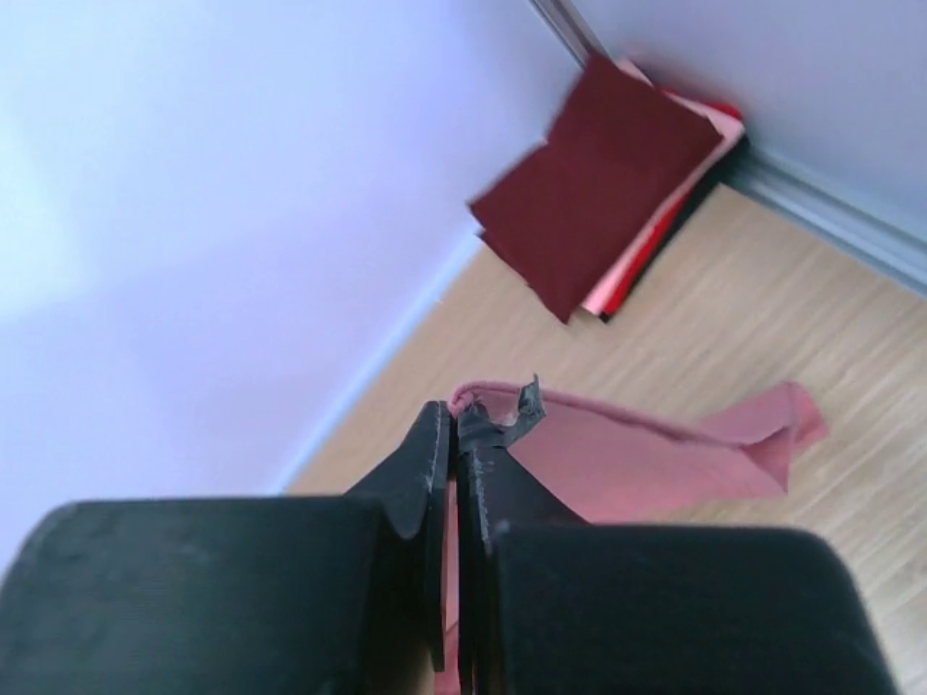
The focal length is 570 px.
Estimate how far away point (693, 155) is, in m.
0.542
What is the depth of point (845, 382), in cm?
47.5
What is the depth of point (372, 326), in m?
0.849
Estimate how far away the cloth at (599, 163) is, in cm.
58.0
